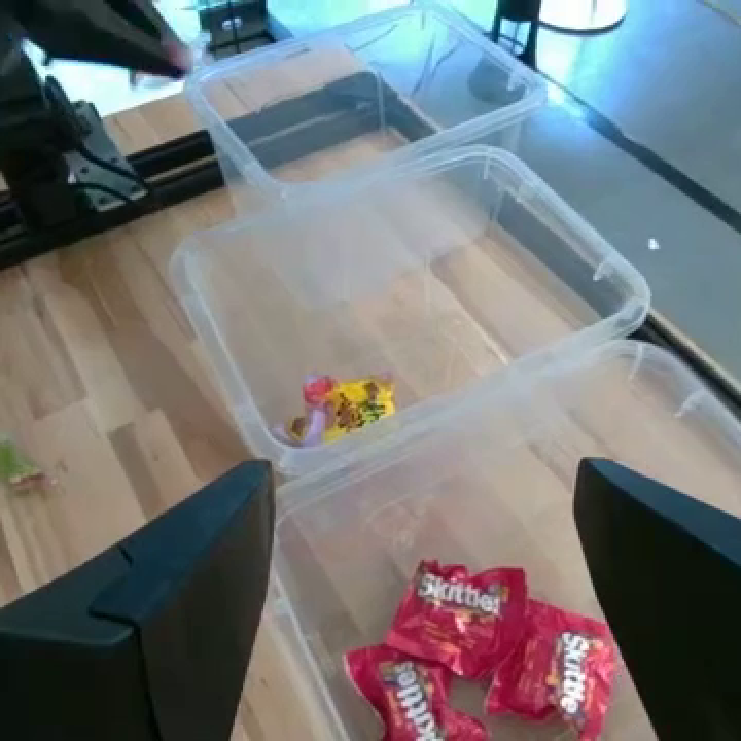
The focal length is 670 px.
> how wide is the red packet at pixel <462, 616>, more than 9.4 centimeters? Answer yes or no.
no
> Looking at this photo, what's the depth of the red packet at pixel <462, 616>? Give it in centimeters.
Roughly 41.8 centimeters.
